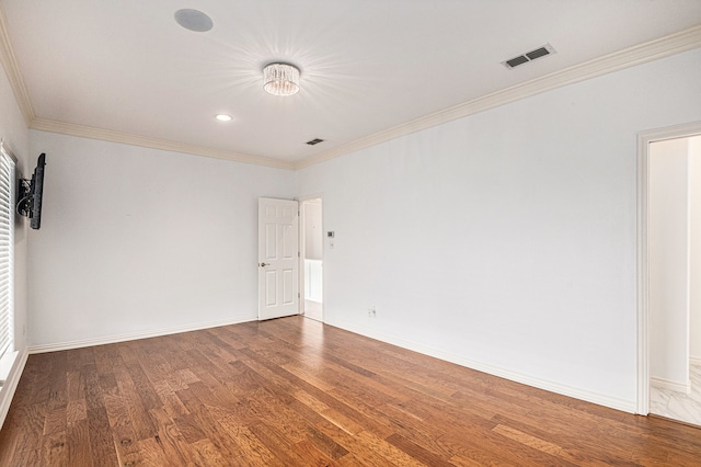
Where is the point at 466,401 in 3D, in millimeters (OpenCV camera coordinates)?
(956, 1391, 2855)

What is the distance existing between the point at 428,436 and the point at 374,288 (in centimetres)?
250

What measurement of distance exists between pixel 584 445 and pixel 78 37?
14.5ft

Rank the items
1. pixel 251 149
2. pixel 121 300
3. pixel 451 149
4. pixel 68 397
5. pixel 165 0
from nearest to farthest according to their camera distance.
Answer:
pixel 165 0 → pixel 68 397 → pixel 451 149 → pixel 121 300 → pixel 251 149

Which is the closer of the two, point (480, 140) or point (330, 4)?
point (330, 4)

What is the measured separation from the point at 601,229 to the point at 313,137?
3.50 m

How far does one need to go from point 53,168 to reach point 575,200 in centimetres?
563

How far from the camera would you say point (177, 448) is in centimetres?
222

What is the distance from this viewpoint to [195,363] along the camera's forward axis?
376 cm

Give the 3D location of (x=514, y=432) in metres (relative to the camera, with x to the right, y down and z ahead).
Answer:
(1.14, 1.38, 2.40)

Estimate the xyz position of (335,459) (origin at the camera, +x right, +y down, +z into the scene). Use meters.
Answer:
(-0.09, 1.37, 2.09)

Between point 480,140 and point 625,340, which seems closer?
point 625,340

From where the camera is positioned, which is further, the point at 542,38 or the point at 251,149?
the point at 251,149

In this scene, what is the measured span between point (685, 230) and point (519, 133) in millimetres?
1708

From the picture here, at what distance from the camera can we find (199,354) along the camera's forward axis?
404cm

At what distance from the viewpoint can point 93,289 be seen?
437cm

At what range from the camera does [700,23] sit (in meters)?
2.29

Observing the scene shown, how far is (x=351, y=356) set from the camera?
3.97m

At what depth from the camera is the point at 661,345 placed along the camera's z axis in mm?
3189

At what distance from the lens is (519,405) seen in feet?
9.14

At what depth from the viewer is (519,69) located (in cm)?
290

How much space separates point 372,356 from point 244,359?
1.45 metres

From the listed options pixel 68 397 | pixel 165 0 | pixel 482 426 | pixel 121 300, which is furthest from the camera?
pixel 121 300
